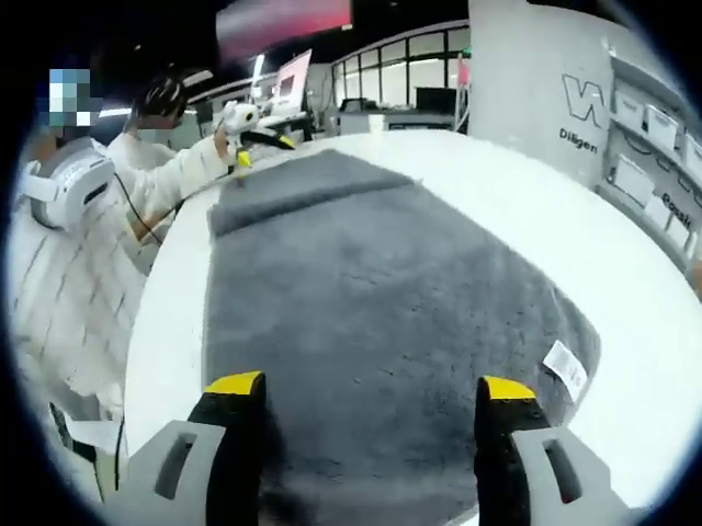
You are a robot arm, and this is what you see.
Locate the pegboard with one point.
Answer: I don't see the pegboard anywhere in the frame.
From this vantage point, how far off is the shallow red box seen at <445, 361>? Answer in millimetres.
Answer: I don't see any shallow red box in this image.
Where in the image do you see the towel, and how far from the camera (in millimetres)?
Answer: <373, 285>, 209 millimetres
